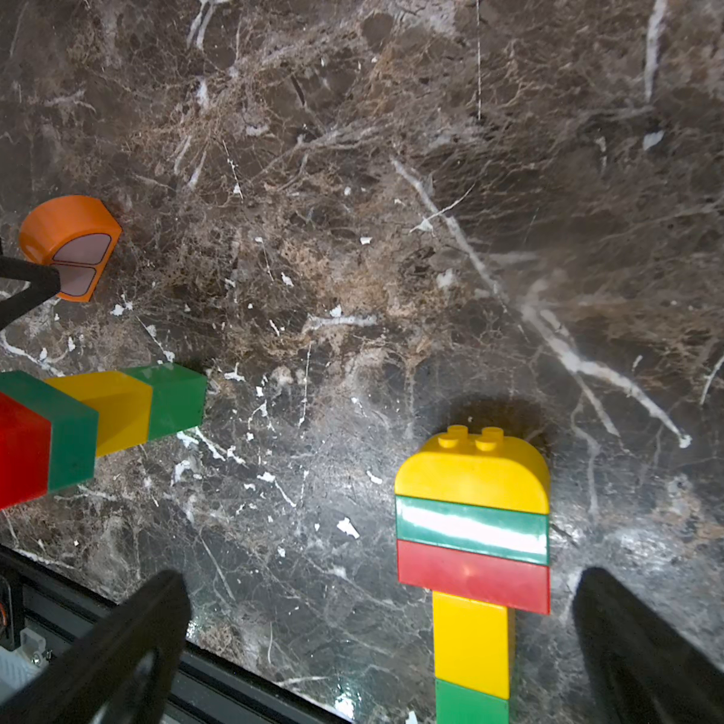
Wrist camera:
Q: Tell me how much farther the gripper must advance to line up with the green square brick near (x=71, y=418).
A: 8.5 centimeters.
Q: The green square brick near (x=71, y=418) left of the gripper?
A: Yes.
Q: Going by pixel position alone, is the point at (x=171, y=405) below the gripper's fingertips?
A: No.
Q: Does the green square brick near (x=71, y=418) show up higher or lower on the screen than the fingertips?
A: Higher.
